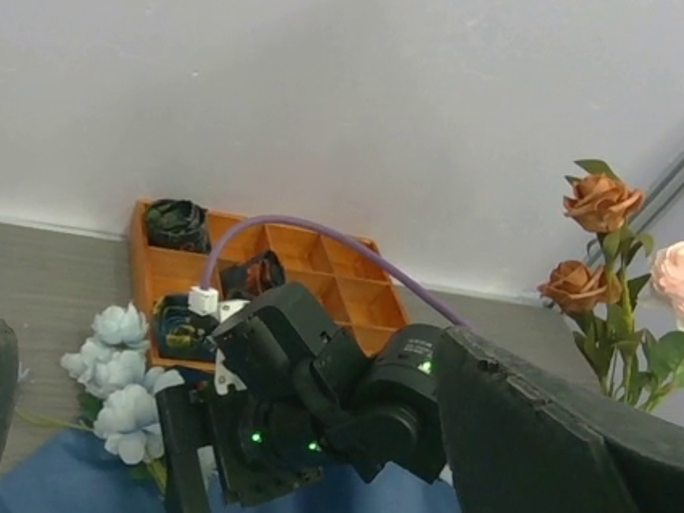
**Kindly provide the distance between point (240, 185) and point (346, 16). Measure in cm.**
Looks like 24.5 cm.

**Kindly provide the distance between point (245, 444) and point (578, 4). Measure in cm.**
Looks like 63.5 cm.

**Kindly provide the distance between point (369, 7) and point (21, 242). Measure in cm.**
Looks like 47.4 cm.

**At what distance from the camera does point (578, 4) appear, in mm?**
The depth is 832 mm.

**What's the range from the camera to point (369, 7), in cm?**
Roughly 76.0 cm.

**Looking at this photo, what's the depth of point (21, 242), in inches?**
Around 30.3 in.

